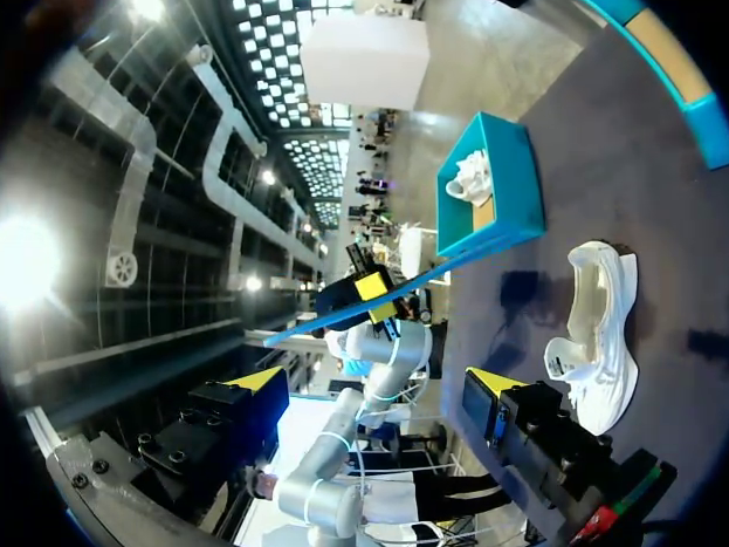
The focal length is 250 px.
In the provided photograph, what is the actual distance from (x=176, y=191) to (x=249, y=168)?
3.05 meters

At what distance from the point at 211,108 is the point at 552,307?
6462mm

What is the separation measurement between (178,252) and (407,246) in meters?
4.74

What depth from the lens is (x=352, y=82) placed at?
4518 mm

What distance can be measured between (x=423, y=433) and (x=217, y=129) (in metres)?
7.50

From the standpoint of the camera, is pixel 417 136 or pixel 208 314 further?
pixel 208 314

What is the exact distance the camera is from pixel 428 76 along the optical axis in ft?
12.36

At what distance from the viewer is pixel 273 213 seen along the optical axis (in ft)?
25.44

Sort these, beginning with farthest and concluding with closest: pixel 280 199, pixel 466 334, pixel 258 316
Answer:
pixel 280 199 > pixel 258 316 > pixel 466 334

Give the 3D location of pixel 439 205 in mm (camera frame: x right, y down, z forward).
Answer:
(252, -233, 789)

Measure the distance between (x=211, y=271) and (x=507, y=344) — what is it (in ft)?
20.94

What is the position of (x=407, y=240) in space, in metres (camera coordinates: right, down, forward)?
(0.362, -0.277, 2.035)

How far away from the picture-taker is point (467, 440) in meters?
0.64

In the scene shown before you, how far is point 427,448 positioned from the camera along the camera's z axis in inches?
110.70

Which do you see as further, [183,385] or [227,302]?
[227,302]

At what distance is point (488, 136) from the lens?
1.440 ft

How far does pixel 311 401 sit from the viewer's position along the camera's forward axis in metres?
1.91

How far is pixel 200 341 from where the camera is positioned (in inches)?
191.65

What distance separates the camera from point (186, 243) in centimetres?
431.6

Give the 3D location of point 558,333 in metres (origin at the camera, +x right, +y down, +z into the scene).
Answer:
(0.379, 0.114, 0.362)

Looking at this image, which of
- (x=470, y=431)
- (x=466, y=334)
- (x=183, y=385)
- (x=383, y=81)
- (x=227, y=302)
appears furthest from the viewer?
(x=227, y=302)

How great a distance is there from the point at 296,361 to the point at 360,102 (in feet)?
24.46

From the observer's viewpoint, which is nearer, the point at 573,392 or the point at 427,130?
the point at 573,392
